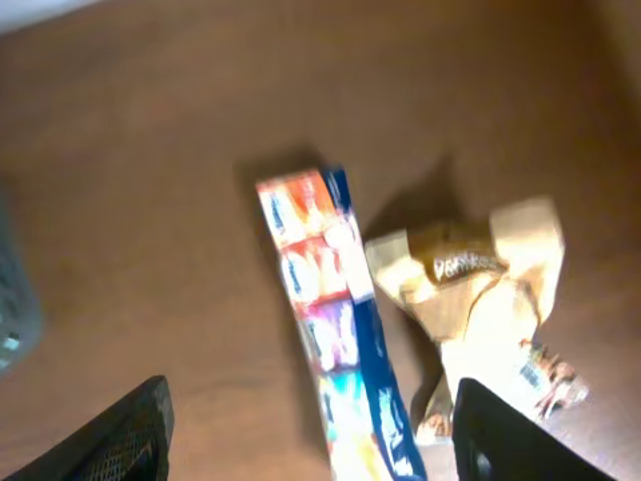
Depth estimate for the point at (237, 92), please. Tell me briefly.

Around 42.5 centimetres.

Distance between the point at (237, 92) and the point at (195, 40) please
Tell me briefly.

Roughly 7.0 centimetres.

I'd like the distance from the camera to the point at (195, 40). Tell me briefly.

That's 43.0 centimetres.

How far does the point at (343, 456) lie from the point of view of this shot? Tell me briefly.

33.8 centimetres from the camera.

